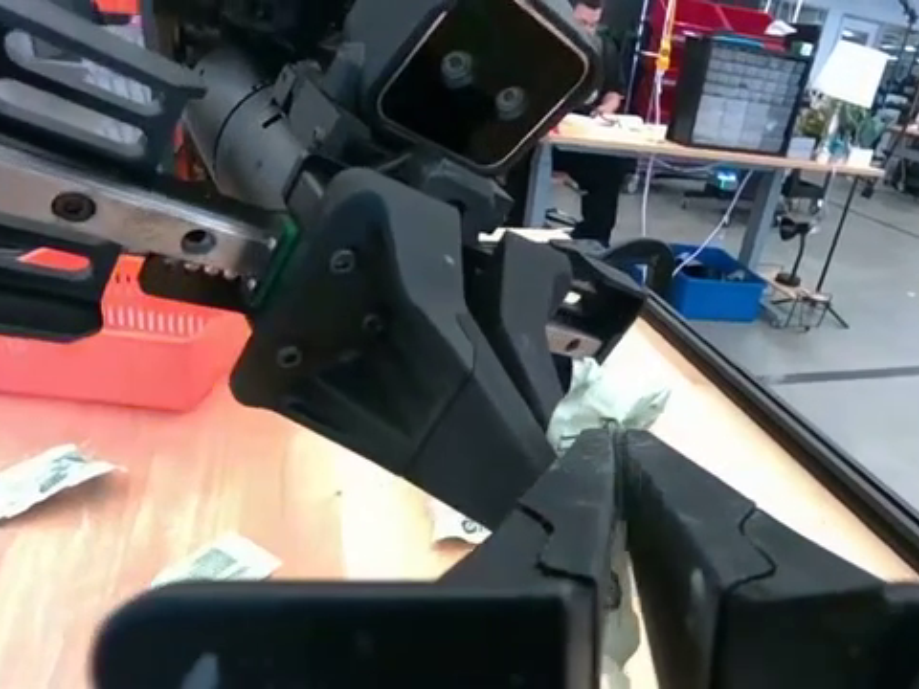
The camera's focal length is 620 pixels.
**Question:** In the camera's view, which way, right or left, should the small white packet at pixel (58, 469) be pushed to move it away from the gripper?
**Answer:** left

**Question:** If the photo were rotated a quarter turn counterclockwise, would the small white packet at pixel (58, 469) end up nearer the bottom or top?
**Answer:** bottom

